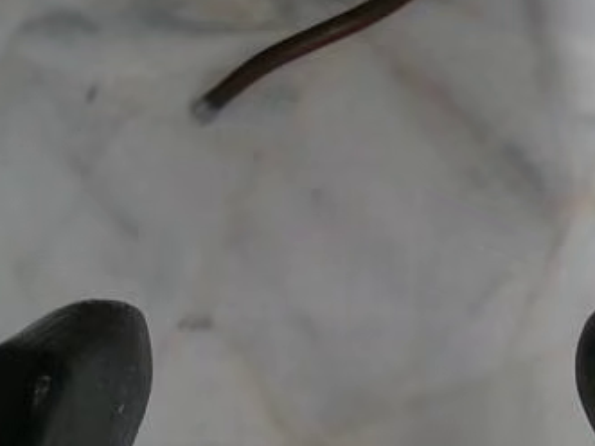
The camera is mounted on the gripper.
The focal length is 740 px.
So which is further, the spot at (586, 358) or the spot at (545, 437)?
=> The spot at (545, 437), by depth.
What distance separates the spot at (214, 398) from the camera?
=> That's 70.8 centimeters.
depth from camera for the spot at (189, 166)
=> Around 79.7 centimeters.
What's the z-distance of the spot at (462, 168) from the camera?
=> 77.2 centimeters or so.
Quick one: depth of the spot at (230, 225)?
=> Around 76.7 centimeters.
